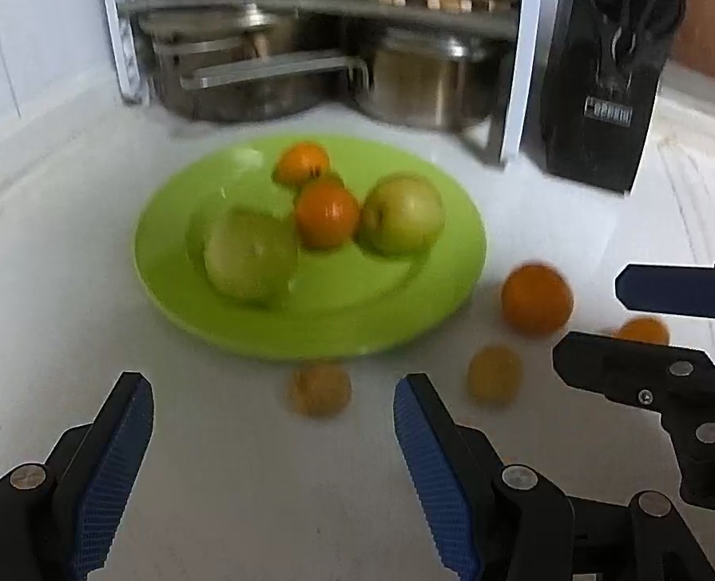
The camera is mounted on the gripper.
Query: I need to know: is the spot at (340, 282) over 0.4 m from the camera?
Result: No
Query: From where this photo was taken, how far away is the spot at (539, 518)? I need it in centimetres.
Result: ~7.1 cm
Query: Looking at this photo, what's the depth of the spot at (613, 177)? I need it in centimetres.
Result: ~37.3 cm
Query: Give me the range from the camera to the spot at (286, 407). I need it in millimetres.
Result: ~229 mm
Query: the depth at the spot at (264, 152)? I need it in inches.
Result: ~14.4 in
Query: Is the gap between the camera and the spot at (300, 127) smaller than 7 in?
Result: No
